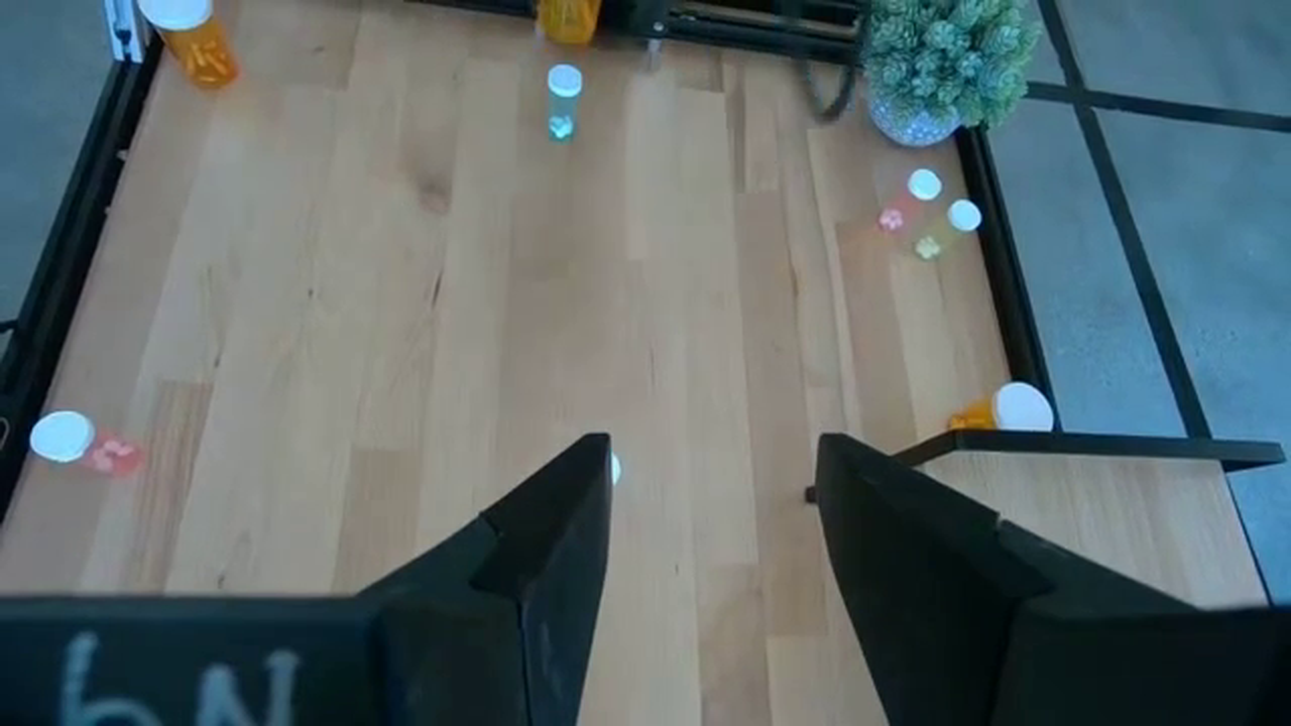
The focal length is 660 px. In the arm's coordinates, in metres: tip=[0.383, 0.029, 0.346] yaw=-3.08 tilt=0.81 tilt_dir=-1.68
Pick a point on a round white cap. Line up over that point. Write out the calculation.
Round white cap: pixel (65, 430)
Where the gripper would land: (565, 616)
Error right in the image: about -0.283 m
Error up in the image: about 0.087 m
Image right, in the arm's axes = (cos(yaw), sin(yaw)) = (cos(-3.08), sin(-3.08)) = (-0.998, -0.062)
Image up, in the arm's axes = (-sin(yaw), cos(yaw)) = (0.062, -0.998)
Move = error right * image right + error up * image up = -0.283 * (-0.998, -0.062) + 0.087 * (0.062, -0.998) = (0.288, -0.069) m
Goal = tip + move = (0.383, 0.029) + (0.288, -0.069) = (0.671, -0.040) m
Distance to move = sqrt(0.288^2 + (-0.069)^2) = 0.296 m
Already lined up (within 0.02 m)? 0.296 >= 0.02, so no
